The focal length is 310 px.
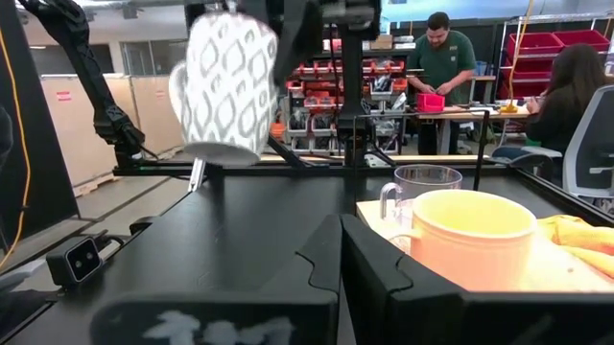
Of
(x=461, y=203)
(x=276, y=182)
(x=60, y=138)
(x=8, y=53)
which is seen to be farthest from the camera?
(x=60, y=138)

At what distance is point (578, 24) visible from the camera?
398.3cm

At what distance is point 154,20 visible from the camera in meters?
4.210

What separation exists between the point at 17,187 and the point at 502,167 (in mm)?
3108

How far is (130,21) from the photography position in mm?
4185

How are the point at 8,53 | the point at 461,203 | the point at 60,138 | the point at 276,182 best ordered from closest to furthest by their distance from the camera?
the point at 461,203, the point at 276,182, the point at 8,53, the point at 60,138

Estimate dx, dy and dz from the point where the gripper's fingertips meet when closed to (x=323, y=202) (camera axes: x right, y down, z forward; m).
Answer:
(0.019, 0.034, 0.498)

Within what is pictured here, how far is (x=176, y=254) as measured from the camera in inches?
17.59

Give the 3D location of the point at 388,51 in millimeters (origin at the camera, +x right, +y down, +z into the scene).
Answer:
(593, -932, 2310)

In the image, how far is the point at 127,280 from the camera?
1.284ft

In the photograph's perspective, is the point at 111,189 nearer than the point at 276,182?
No

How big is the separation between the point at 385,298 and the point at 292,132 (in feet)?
8.735

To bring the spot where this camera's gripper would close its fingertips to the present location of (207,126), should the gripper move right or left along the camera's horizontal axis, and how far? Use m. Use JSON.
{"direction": "left", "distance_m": 0.086}

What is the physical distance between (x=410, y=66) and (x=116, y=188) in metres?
3.350

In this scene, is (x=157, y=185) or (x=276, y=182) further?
(x=157, y=185)

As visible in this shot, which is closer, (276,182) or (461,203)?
(461,203)

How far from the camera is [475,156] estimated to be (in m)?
0.859

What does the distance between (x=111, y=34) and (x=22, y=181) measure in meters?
2.722

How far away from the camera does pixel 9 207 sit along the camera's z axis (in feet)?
7.454

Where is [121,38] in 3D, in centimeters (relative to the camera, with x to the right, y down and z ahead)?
(-257.6, -188.2, 421.0)

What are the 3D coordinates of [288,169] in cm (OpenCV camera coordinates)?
(-5.2, -1.6, 78.2)

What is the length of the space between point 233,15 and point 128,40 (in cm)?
494.1

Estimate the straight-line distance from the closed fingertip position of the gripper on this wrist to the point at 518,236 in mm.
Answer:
160

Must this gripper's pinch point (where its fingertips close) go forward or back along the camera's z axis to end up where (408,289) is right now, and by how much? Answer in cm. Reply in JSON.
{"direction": "back", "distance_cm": 5.2}

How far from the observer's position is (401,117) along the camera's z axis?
2.453m

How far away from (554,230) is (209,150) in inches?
16.89

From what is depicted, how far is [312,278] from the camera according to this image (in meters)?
0.062
